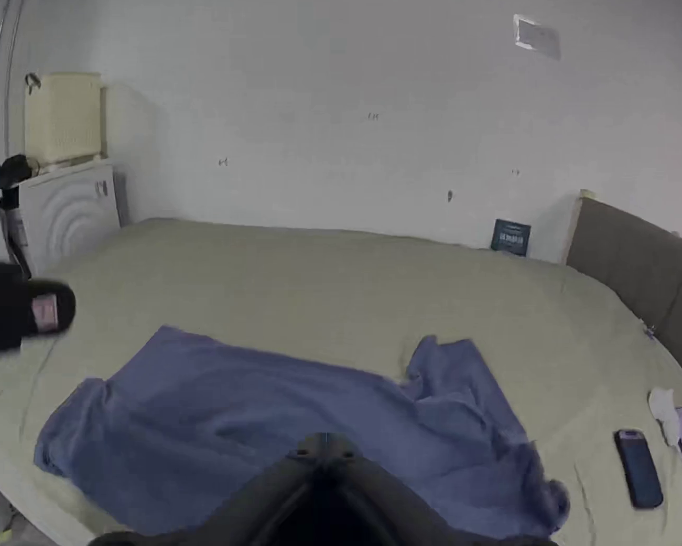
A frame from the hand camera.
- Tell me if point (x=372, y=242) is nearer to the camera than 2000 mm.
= Yes.
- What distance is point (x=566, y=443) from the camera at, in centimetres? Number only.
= 30.0
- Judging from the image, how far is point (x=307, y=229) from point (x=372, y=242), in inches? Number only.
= 10.9
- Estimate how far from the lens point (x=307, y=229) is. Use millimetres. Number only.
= 1175
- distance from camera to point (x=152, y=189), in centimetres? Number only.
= 130.1
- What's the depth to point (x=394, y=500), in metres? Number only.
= 0.059
